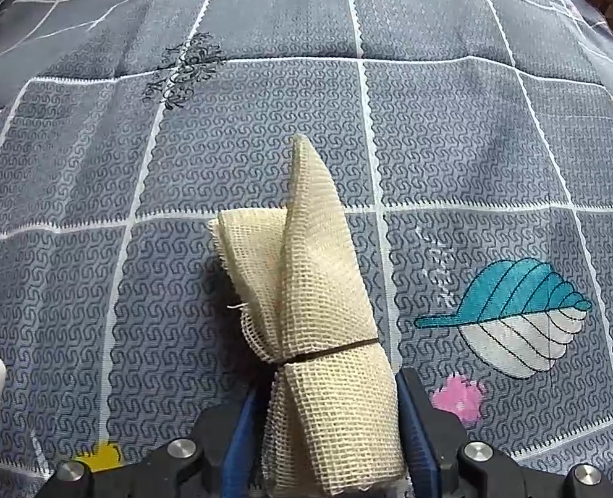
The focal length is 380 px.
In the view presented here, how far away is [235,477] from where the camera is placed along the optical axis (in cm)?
7.1

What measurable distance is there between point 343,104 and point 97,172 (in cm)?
12.8

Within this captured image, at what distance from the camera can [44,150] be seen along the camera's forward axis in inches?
6.78

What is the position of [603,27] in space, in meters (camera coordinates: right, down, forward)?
(0.473, -0.379, 0.397)

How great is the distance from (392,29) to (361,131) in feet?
0.33

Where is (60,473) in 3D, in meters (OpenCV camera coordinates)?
(-0.056, 0.048, 0.060)

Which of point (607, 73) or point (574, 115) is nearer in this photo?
point (574, 115)

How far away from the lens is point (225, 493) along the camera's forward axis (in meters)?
0.07

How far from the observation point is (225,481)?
2.65 inches

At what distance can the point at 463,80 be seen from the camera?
0.655 ft

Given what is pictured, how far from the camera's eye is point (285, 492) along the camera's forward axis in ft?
0.28

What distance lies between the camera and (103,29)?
20.6 centimetres

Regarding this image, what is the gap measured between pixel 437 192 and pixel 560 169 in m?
0.09

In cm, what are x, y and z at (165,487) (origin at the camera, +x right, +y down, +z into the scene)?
(-2.9, 4.7, 6.1)

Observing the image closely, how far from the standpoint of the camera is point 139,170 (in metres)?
0.17

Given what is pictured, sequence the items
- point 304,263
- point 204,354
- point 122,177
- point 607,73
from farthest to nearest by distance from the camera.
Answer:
1. point 607,73
2. point 122,177
3. point 204,354
4. point 304,263

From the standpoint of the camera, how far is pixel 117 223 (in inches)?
5.99

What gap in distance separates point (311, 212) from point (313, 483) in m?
0.08

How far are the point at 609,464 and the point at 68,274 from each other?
0.24 m

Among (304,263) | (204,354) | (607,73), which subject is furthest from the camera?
(607,73)

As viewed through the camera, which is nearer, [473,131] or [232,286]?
[232,286]

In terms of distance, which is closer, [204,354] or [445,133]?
[204,354]

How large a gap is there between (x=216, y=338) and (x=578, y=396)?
5.77 inches
